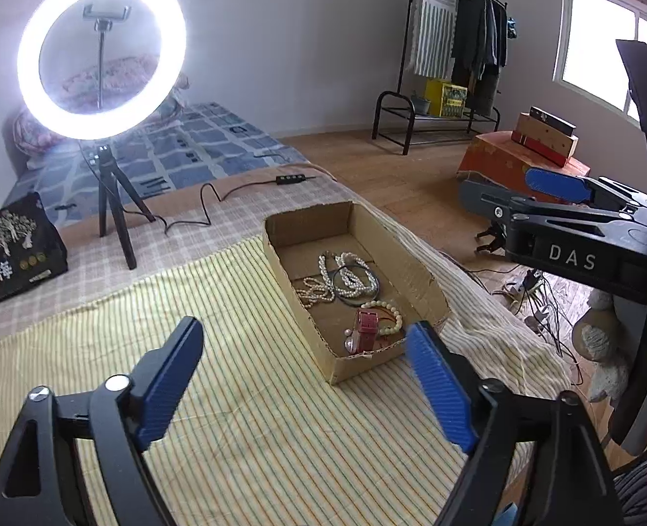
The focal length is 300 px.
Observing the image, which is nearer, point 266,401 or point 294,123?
point 266,401

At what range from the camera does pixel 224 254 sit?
468 mm

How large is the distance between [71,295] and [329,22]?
2.009 m

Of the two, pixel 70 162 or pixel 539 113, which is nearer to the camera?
pixel 70 162

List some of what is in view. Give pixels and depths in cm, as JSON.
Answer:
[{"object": "yellow striped cloth", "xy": [105, 348], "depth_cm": 30.3}]

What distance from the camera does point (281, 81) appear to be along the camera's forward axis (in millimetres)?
1616

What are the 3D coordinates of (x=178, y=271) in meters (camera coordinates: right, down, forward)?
(-0.220, 0.016, 0.422)

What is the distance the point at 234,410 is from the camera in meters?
0.286

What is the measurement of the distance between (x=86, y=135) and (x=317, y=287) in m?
0.415

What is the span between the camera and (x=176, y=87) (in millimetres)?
925

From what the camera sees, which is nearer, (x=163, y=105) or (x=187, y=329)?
(x=187, y=329)

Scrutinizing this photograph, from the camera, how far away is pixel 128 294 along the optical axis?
37.7cm

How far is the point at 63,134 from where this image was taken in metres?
0.283

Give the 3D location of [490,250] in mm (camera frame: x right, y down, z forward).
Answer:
(673, -41, 1083)

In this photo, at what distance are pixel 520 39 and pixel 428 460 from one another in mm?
3313

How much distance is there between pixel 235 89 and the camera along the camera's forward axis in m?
1.493

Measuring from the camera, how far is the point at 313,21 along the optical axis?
143.5 centimetres

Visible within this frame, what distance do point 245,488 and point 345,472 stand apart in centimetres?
9.9
